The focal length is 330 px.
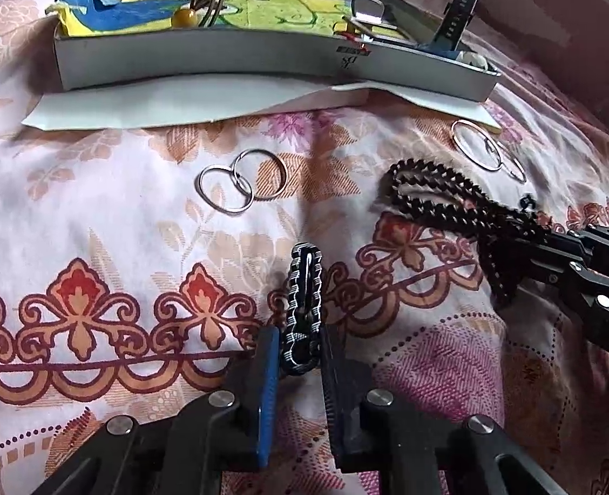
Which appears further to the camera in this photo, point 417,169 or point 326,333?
point 417,169

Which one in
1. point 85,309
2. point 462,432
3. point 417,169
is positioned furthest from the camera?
point 417,169

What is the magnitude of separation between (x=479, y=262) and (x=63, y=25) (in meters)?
0.256

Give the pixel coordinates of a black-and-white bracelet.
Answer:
(303, 291)

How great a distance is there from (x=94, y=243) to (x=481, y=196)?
0.597 feet

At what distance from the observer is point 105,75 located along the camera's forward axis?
146mm

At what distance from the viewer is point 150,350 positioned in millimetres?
106

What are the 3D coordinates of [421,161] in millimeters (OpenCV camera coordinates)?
(66, -48, 175)

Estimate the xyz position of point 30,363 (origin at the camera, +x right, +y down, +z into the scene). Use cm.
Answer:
(-9.1, 3.8, 7.7)

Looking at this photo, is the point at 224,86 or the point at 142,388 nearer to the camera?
the point at 142,388

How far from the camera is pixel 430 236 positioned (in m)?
0.142

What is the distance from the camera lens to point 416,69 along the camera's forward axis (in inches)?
8.15

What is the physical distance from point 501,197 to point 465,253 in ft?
0.237

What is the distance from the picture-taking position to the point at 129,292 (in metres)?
0.108

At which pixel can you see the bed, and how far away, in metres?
(33, 210), 0.096 metres

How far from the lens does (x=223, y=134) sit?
0.558 ft

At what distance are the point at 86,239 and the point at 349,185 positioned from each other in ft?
0.411

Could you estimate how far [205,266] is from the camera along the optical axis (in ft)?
0.442

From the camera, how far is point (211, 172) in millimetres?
159
